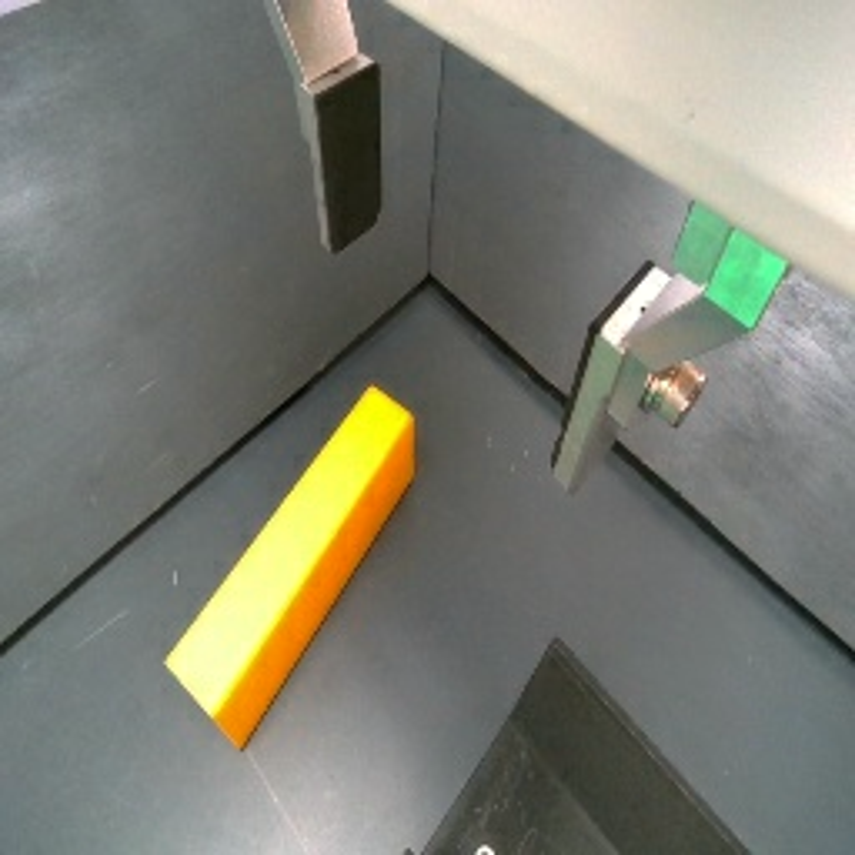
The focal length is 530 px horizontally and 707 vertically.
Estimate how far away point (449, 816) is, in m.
0.240
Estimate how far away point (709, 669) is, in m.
0.278
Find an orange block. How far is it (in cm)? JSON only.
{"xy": [248, 639], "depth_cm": 23.6}
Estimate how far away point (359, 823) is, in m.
0.245
